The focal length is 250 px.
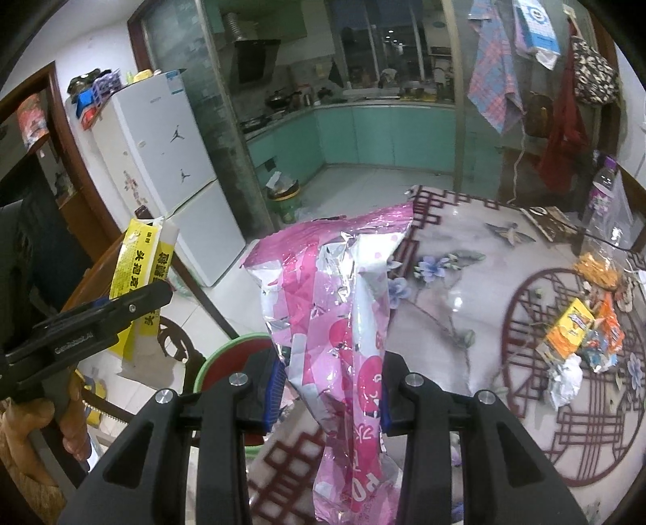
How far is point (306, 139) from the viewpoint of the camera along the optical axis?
2.31 metres

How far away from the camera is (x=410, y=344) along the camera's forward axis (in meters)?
0.33

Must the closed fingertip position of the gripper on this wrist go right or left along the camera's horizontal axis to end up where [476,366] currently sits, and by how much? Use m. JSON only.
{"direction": "right", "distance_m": 0.211}

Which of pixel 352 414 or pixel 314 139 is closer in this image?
pixel 352 414

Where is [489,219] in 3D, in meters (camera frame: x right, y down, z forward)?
(0.397, -0.126, 0.489)

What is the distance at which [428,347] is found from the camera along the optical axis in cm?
31.9

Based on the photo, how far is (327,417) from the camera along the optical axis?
8.6 centimetres

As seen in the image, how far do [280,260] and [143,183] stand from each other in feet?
4.79

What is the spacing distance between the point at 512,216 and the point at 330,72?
2.96 m

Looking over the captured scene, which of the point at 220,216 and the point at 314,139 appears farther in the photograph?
the point at 314,139

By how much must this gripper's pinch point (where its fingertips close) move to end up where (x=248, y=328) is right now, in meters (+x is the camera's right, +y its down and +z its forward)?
(-0.426, 0.286, 1.215)

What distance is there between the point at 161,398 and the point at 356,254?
8.5 centimetres

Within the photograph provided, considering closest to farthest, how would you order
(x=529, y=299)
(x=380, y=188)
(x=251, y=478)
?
(x=251, y=478) < (x=529, y=299) < (x=380, y=188)

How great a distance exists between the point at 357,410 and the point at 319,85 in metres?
3.38

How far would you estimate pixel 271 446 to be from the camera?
265 millimetres

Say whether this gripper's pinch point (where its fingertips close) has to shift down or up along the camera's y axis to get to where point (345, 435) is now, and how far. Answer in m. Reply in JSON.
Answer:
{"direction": "down", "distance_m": 0.030}

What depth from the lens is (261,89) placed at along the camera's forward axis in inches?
84.86

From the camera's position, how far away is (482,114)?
0.64 meters

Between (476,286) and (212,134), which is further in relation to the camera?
(212,134)

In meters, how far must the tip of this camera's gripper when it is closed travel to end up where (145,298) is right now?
0.12

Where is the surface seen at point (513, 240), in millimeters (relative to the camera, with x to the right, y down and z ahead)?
(417, -69, 426)

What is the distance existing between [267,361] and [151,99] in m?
1.54

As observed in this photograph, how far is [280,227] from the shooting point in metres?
1.97

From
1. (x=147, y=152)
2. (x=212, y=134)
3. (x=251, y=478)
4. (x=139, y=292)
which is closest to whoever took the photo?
(x=139, y=292)

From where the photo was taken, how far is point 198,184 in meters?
1.36

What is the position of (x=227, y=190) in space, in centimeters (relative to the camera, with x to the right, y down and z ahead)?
(-72.2, -61.7, 169.6)

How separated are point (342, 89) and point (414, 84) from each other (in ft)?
2.88
